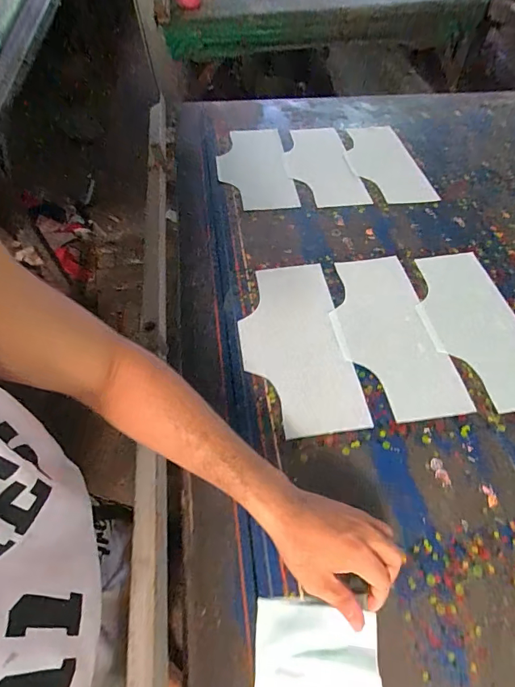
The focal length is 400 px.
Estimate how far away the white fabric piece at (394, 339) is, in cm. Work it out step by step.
Endpoints: (346, 262), (430, 420)
Physical size ~ 29.5 cm
Size in pixels = sqrt((430 - 346)**2 + (420 - 262)**2) = 179 px
Distance = focal length * physical size / size in pixels = 400 * 29.5 / 179 = 65.9 cm
